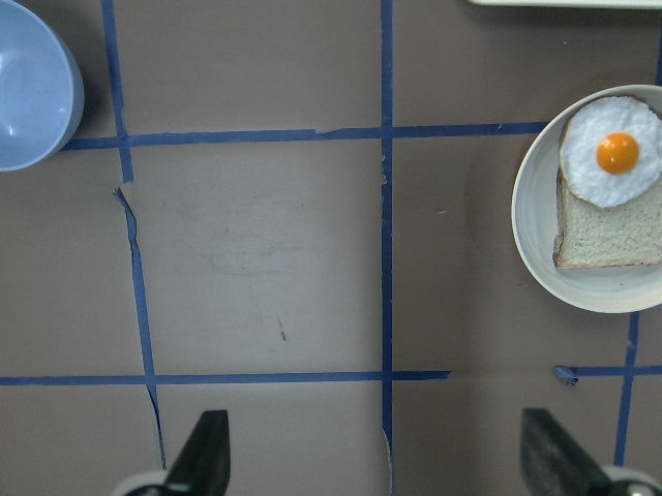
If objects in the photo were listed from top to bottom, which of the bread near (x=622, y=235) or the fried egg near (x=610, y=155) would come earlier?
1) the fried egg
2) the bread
1
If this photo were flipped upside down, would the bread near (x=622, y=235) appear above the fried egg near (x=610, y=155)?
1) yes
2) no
1
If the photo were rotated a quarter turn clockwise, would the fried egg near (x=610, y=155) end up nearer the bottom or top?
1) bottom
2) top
1
